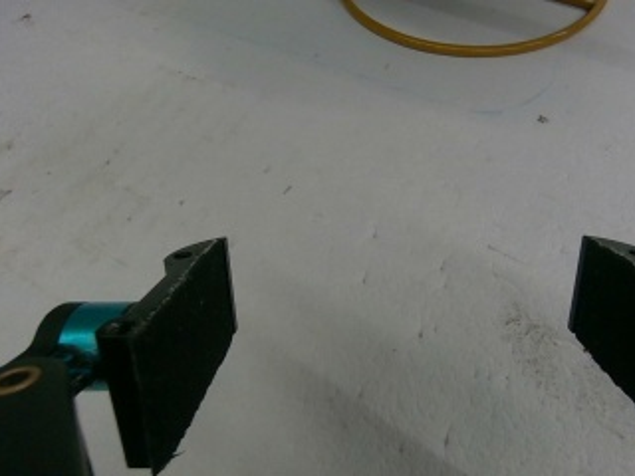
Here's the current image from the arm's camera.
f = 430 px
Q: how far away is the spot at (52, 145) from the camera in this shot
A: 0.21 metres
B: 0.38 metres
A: A
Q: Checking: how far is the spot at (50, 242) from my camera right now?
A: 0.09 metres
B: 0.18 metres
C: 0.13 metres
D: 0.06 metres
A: B
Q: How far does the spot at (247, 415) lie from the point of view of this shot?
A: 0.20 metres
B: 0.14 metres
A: B
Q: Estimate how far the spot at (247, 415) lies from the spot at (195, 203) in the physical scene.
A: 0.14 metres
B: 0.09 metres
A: B
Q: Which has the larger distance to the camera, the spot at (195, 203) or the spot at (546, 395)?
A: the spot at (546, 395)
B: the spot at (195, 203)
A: B
